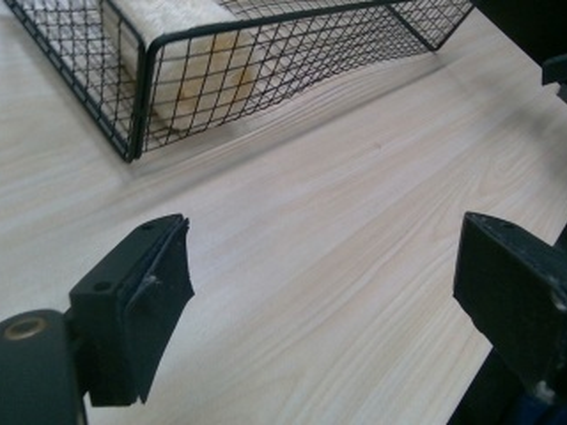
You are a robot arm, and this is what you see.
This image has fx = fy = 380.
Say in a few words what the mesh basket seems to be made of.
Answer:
Black metal wire
Along the viewing direction, how far away is pixel 452,309 (m)? Roughly is fine.
Answer:
Looks like 0.24 m.
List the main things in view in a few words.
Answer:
Black mesh basket, beige object, wooden-looking table, gripper jaws
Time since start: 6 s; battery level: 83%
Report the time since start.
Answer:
The time since start is 6 s.
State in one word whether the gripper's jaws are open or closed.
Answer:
Open
